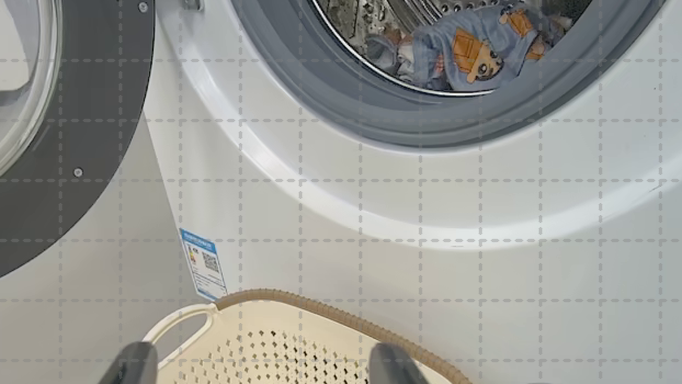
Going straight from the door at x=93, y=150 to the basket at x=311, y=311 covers 24.7 centimetres.
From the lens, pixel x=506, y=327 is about 42.6 centimetres away.
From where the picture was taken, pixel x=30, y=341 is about 65.8 centimetres away.
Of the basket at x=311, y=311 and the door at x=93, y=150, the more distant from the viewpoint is the basket.
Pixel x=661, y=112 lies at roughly 32.0 centimetres from the camera.
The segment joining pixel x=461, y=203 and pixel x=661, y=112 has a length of 13.6 centimetres.
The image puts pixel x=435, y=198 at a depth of 42.9 centimetres.
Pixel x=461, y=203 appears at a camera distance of 41.9 centimetres.
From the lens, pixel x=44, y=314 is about 70.5 centimetres away.
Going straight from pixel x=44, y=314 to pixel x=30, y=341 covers 5.5 centimetres.
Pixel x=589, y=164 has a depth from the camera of 35.4 centimetres.
